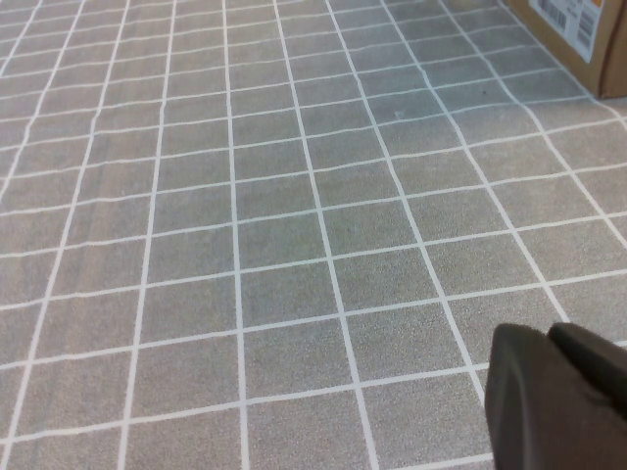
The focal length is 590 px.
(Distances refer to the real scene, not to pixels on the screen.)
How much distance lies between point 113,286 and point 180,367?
0.068 metres

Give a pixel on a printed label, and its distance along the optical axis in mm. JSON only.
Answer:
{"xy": [583, 34], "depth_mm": 395}

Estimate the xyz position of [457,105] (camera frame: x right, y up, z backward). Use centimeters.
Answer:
(9.9, 9.7, -40.4)

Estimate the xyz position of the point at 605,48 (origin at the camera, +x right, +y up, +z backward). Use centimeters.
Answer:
(18.2, 12.4, -37.0)

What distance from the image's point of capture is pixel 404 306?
279 millimetres

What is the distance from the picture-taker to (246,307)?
287 mm

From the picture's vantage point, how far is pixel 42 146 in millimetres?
412

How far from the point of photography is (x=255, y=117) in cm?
41.7

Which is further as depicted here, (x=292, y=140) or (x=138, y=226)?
(x=292, y=140)

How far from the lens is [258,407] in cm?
24.6

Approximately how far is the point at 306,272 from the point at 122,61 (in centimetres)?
30.3

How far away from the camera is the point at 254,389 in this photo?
252mm

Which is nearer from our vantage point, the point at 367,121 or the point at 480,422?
the point at 480,422

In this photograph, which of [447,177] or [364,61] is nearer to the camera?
[447,177]

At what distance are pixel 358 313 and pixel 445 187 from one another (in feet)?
0.348

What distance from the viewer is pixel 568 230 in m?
0.306

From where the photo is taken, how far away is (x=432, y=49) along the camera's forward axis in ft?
1.529

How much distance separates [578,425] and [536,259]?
23.1 centimetres
